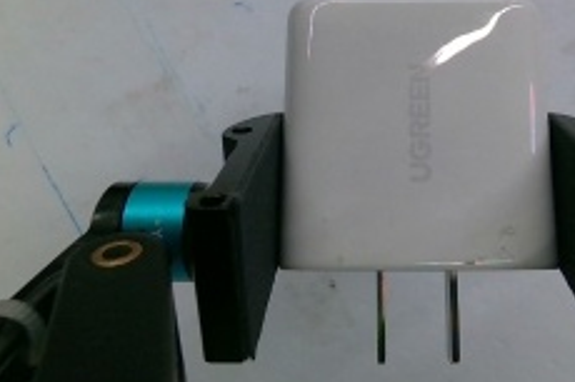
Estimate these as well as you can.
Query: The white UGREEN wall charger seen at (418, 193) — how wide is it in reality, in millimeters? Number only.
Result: 49
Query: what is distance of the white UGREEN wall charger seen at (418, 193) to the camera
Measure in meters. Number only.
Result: 0.098
